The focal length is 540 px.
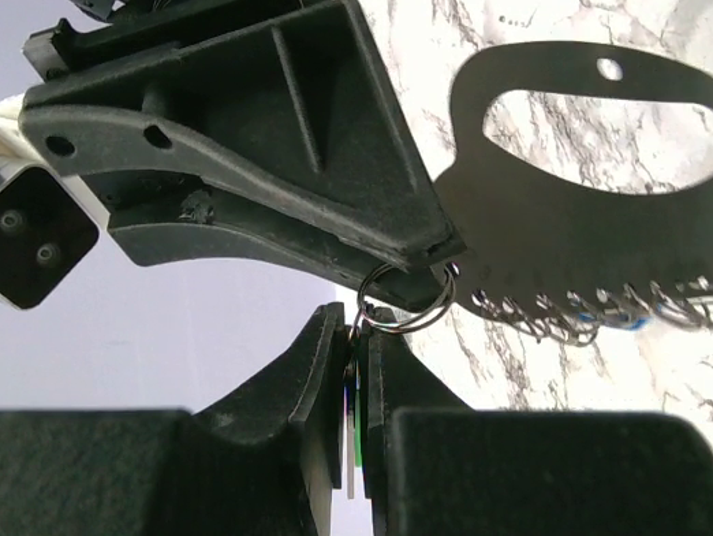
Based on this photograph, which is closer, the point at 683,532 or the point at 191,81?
the point at 683,532

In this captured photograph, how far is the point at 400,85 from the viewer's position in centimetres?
62.4

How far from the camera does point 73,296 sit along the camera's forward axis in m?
0.655

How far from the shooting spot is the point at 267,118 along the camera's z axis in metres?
0.149

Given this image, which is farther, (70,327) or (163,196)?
(70,327)

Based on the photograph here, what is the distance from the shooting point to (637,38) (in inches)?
13.28

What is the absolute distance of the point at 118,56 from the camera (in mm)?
160

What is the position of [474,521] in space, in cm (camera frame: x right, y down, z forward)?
(0.7, 1.4, 3.0)

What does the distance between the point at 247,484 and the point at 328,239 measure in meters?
0.101

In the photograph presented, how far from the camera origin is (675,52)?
314 mm

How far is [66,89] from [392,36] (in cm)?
55.3

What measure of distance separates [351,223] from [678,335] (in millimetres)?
297

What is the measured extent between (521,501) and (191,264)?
73.4cm

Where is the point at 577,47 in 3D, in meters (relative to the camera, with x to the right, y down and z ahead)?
(0.163, -0.163, 0.383)

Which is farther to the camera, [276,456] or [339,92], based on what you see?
[339,92]

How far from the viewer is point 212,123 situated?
0.153m

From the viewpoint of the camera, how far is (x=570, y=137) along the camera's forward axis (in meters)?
0.397

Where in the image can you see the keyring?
(411, 323)
